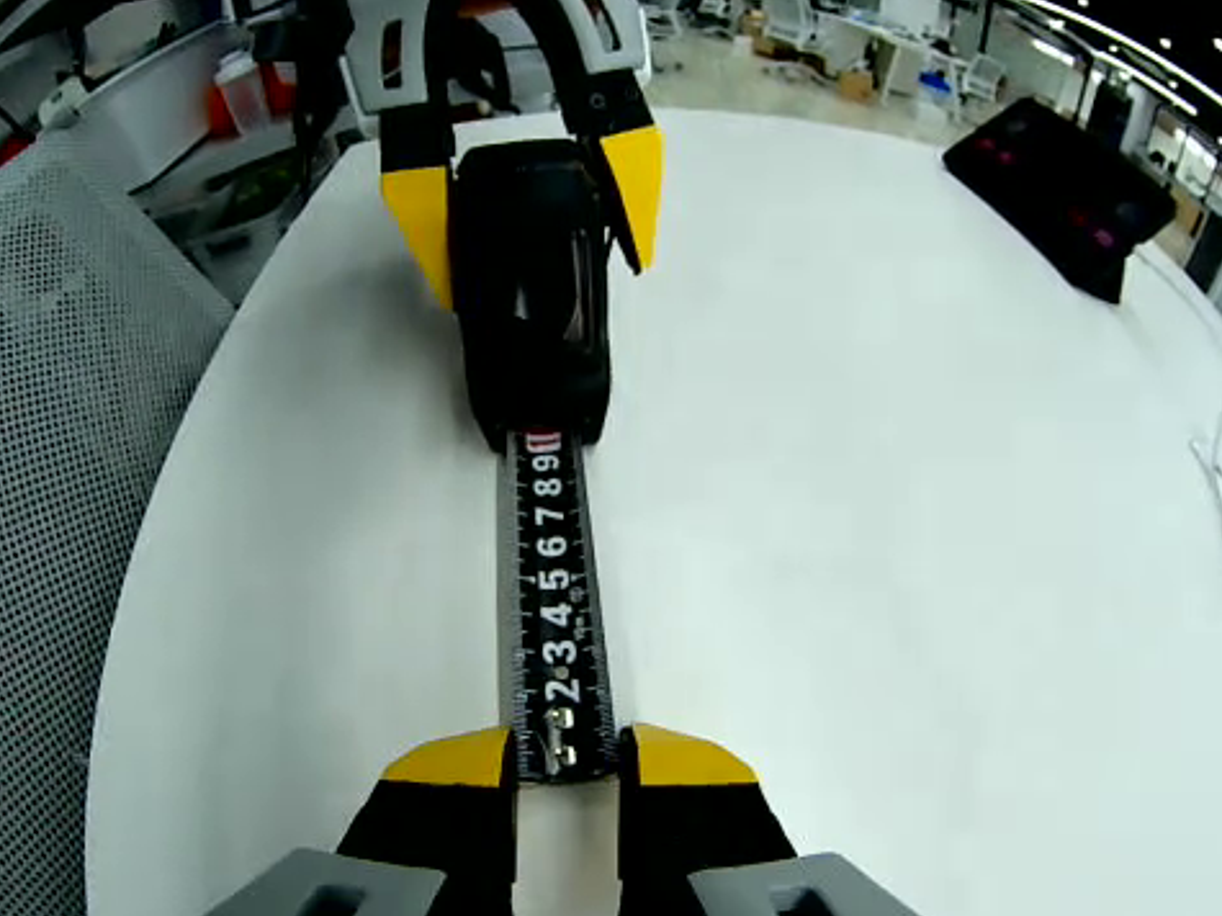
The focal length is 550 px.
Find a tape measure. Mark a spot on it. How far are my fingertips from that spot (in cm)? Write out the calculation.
Where the fingertips would meet: pixel (582, 708), depth ≈ 12.5 cm
Tape measure: pixel (559, 706), depth ≈ 11.8 cm
Ahead = object depth - fingertip depth = 11.8 - 12.5 = -0.7 cm
Right of the fingertips ≈ -0.6 cm
Down from the fingertips ≈ -0.4 cm
Total distance = √(ahead² + right² + down²) = √((-0.7)² + (-0.6)² + (-0.4)²) = 1.0 cm
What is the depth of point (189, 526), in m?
0.166
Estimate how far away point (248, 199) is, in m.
1.197
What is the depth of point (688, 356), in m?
0.204
